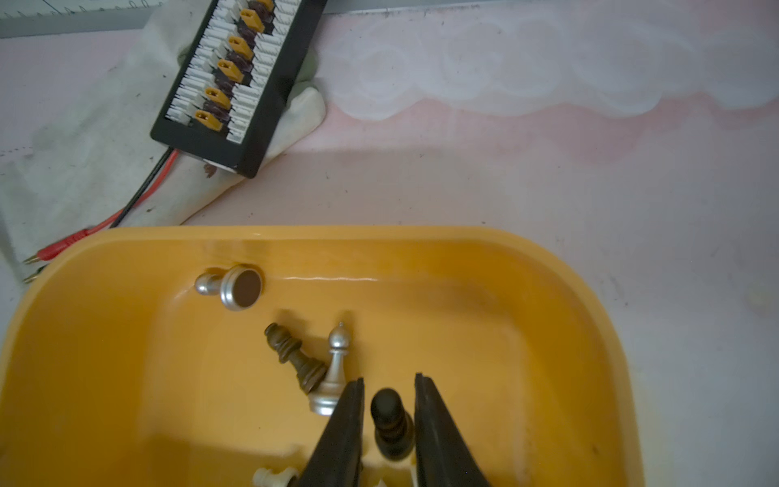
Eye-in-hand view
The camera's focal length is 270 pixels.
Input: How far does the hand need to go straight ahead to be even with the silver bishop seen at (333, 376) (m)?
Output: around 0.036 m
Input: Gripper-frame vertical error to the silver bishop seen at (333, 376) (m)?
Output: down: 0.037 m
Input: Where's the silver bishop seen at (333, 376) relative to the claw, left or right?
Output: left
